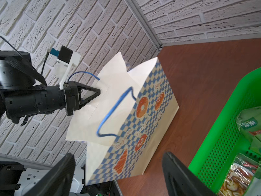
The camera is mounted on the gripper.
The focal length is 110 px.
Q: How far is the surface at 12,79 located from the surface at 91,44? (Unit: centimetres)
A: My estimate is 44.5 cm.
Q: distance from the surface at 7,123 to the surface at 62,60? (Unit: centimetres)
A: 50.2 cm or so.
Q: Report the point-to-point distance between the surface at 15,112 and the surface at 215,11. (Unit: centimetres)
A: 69.2 cm
Q: how far away is the surface at 62,60 from the camera in this shot
(Unit: centimetres)
A: I'd estimate 26.5 cm.
Q: Of the surface at 91,44 and the surface at 15,112, which lies nearer to the camera?
A: I'd say the surface at 15,112.
